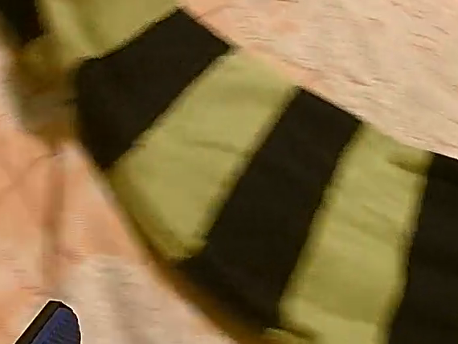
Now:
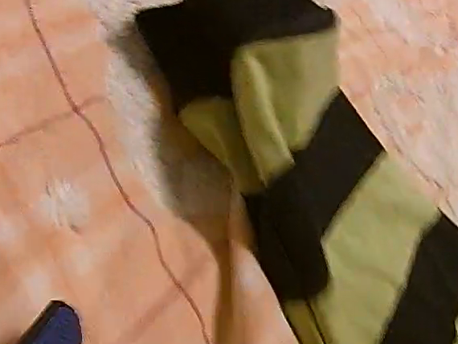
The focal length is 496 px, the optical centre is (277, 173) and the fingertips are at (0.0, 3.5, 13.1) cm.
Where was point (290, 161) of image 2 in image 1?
[86, 59]
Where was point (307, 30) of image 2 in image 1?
out of view
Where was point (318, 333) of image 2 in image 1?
[143, 201]
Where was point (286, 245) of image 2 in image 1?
[103, 132]
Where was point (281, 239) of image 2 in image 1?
[98, 127]
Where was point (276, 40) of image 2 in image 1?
out of view
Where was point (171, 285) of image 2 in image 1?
[9, 180]
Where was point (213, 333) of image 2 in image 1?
[42, 211]
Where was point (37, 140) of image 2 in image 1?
out of view
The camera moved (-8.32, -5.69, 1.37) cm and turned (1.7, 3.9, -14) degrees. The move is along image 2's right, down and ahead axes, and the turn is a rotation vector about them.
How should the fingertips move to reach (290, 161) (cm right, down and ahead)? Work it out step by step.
Same point in image 1: (86, 59)
Lens distortion: large, but it mostly cancels out here
Without the rotation = (86, 59) rotated by (-1.7, -3.9, 14) degrees = (81, 24)
Parallax in x = 81 − 290 = -209 px
Pixels from centre = 81 − 277 = -196 px
Depth = (focal length × move right − pixels from centre × move ahead) / parallax = (496 × (-8.32) − (-196) × 1.37) / (-209) = (-4126.72 − (-268.52)) / (-209) = -3858.2 / (-209) = 18.5 cm
Right of the camera = (x − centre x) × depth / focal length = (290 − 277) × 18.5 / 496 = 0.5 cm
Down from the camera = (y − centre y) × depth / focal length = (161 − 173) × 18.5 / 496 = -0.4 cm
Offset = (right, down, depth) − fingertips = (0.5, -0.4, 18.5) − (0.0, 3.5, 13.1) = (0.5, -3.9, 5.4) cm
Between the fingers? no
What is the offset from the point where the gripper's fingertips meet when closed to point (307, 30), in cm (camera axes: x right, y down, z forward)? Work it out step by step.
Same point in image 1: out of view, so can't triangulate
Depth ≈ 18.7 cm
Right of the camera ≈ 1.2 cm
Down from the camera ≈ -5.6 cm
Offset = (right, down, depth) − fingertips = (1.2, -5.6, 18.7) − (0.0, 3.5, 13.1) = (1.2, -9.1, 5.6) cm
Between the fingers? no
